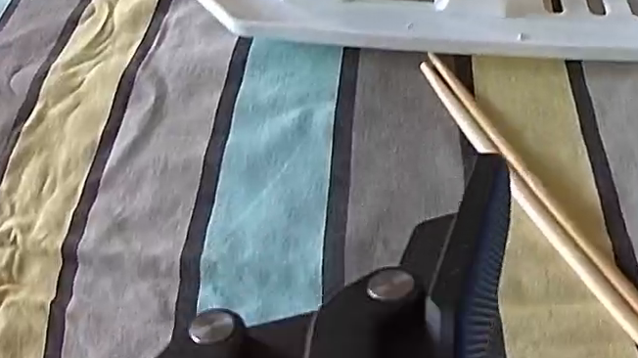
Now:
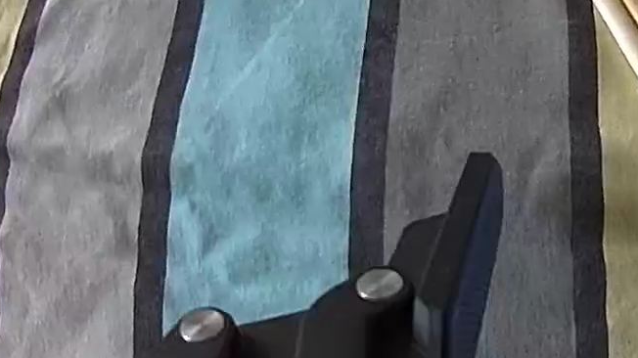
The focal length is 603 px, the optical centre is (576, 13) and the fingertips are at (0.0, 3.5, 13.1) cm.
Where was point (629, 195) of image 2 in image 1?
[514, 275]
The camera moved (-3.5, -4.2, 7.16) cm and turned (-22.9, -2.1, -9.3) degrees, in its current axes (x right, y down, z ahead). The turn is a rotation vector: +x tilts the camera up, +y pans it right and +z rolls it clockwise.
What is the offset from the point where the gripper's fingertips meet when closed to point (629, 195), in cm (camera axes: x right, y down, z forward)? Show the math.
In image 1: (514, 275)
Lens distortion: too large to triangulate
Depth ≈ 14.6 cm
Right of the camera = (x - centre x) * depth / focal length = (629 - 576) * 14.6 / 603 = 1.3 cm
Down from the camera = (y - centre y) * depth / focal length = (195 - 13) * 14.6 / 603 = 4.4 cm
Offset = (right, down, depth) - fingertips = (1.3, 4.4, 14.6) - (0.0, 3.5, 13.1) = (1.3, 0.9, 1.5) cm
Between the fingers? maybe
